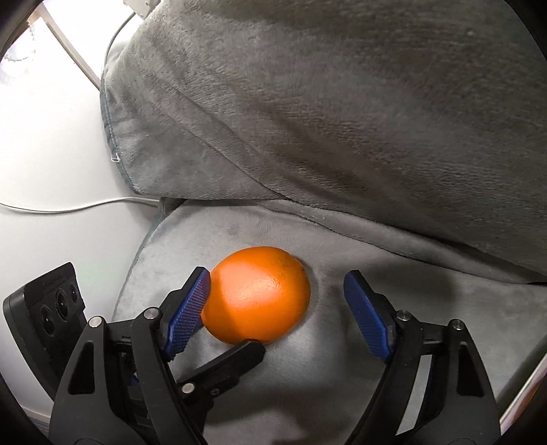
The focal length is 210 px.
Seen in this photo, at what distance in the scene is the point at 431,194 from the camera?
7.4 centimetres

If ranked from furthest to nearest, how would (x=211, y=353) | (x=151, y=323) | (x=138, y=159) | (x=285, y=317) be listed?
(x=138, y=159), (x=211, y=353), (x=285, y=317), (x=151, y=323)

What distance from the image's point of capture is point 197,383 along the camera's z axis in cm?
7.9

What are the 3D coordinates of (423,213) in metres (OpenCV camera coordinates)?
(0.080, -0.002, 0.093)

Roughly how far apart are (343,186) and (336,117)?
0.058 meters

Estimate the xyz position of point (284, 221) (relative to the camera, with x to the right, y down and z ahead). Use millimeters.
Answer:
(9, 5, 185)

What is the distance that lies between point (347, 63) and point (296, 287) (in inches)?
4.28

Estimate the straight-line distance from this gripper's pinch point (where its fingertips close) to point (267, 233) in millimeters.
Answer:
61

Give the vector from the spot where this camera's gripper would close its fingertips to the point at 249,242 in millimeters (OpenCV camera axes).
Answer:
(-24, -13, 59)

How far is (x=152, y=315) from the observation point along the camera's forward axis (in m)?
0.066

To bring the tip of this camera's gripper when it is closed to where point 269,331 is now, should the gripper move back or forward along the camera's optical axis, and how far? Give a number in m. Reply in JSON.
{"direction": "back", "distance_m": 0.021}

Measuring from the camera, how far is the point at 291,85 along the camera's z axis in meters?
0.065

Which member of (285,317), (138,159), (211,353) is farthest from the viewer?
(138,159)

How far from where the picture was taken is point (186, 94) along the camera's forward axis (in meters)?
0.106

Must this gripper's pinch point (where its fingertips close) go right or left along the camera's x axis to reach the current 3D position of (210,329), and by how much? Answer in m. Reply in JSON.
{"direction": "left", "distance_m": 0.042}

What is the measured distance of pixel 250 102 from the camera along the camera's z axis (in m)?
0.085

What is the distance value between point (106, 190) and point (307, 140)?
26.1 cm

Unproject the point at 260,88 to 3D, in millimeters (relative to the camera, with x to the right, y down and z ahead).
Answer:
(-6, -51, 73)

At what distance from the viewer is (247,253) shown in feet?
0.418

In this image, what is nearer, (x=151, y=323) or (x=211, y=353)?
(x=151, y=323)

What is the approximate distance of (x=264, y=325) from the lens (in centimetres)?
10.7

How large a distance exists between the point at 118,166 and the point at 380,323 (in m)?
0.255

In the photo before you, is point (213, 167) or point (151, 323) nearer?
point (151, 323)

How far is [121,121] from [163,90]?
0.093 m

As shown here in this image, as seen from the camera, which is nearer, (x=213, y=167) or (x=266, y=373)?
(x=266, y=373)

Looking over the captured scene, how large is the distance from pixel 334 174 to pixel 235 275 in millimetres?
80

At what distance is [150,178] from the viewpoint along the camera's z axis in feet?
0.627
